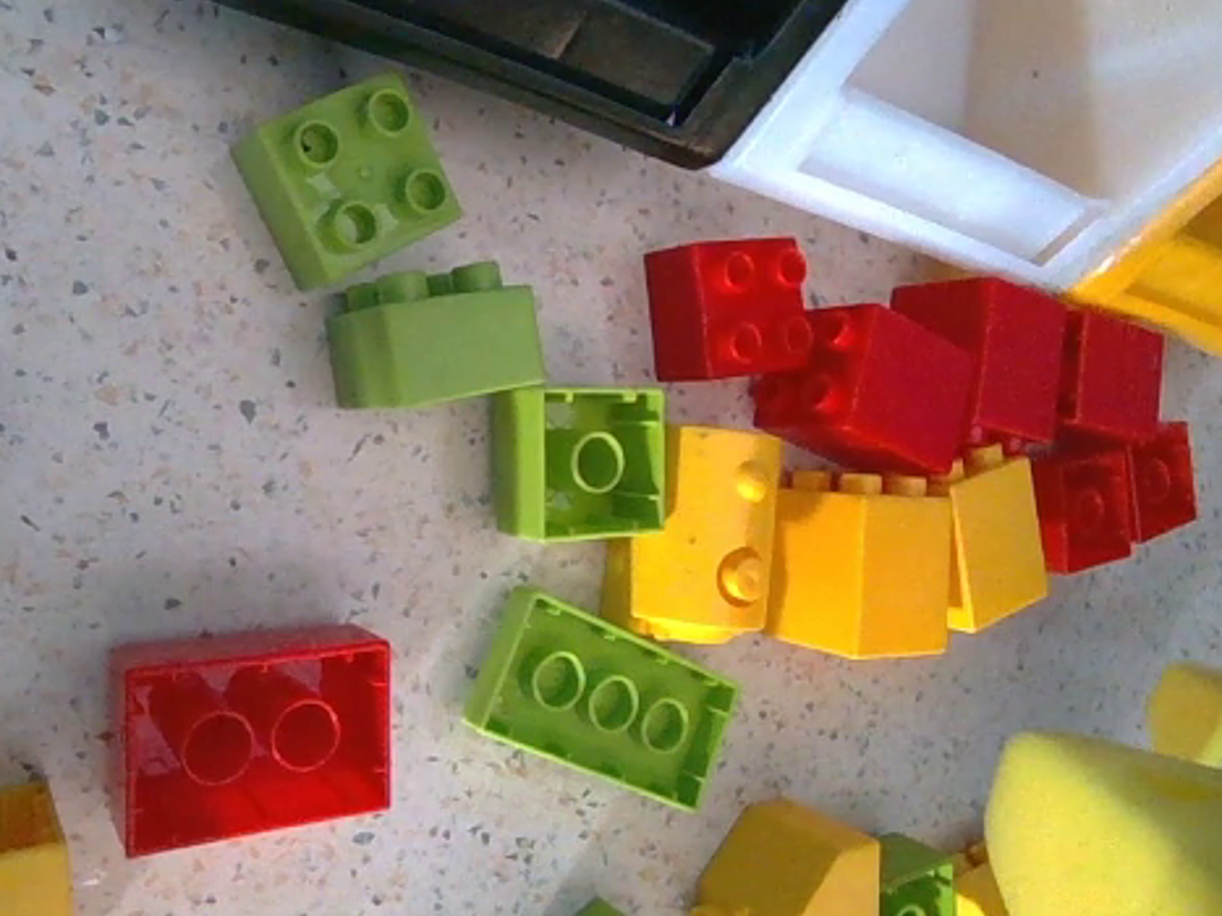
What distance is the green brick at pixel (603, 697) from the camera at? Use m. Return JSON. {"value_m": 0.231}
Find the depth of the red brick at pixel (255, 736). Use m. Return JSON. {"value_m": 0.181}
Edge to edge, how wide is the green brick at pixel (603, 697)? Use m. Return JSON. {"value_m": 0.032}
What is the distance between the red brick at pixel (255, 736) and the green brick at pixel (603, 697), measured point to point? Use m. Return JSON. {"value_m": 0.085}
